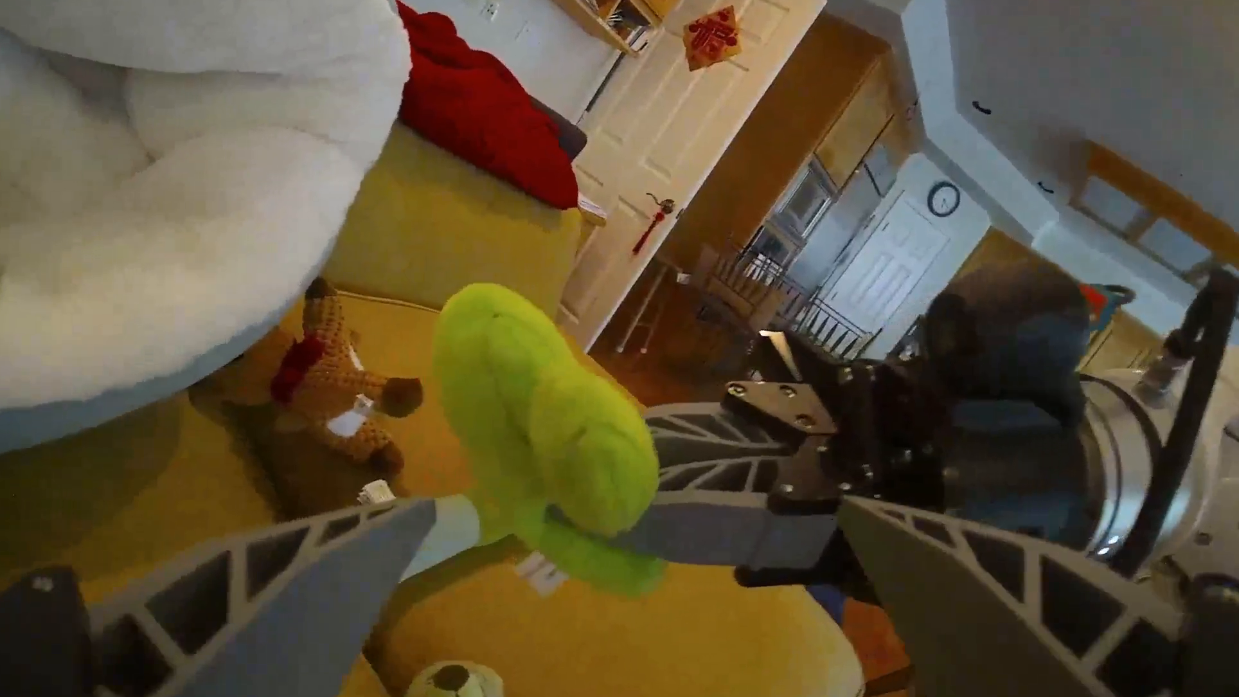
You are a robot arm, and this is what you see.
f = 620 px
Longest side of the cactus at (543, 427) — how long in m? -> close to 0.085 metres
Estimate the camera's range to the cactus at (543, 427). (in m) -> Estimated at 0.141 metres.
